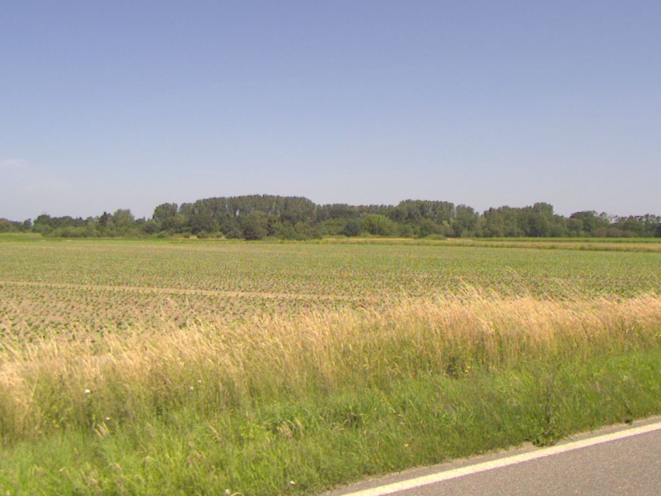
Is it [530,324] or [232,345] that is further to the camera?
[530,324]

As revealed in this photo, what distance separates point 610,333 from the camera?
9.29 metres

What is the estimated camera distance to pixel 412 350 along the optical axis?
24.4 feet

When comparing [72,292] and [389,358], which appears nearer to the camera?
[389,358]

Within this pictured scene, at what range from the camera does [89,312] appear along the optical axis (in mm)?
18980

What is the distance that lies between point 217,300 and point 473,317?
664 inches

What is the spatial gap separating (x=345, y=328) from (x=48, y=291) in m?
23.8

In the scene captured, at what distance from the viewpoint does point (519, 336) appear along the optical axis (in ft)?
27.1

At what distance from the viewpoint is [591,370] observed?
7.39 m

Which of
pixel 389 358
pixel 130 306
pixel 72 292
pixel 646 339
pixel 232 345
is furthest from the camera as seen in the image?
pixel 72 292

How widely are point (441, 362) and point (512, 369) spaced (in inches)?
28.8

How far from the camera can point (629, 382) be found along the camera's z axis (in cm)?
647

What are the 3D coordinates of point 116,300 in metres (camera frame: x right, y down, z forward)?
(-7.78, 1.83, 23.89)

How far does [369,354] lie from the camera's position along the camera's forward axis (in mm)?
7043

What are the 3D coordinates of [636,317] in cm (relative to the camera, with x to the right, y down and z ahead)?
(417, 91, 964)

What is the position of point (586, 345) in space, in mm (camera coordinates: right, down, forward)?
(3159, 1160, 8694)

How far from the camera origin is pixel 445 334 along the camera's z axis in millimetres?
7811

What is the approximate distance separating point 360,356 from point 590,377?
227 centimetres

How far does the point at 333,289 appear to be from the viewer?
29732mm

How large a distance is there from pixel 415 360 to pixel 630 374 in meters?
2.07

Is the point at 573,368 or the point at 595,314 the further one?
the point at 595,314

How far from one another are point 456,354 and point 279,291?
20.9 metres

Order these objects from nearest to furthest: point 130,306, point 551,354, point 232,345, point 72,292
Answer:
point 232,345, point 551,354, point 130,306, point 72,292
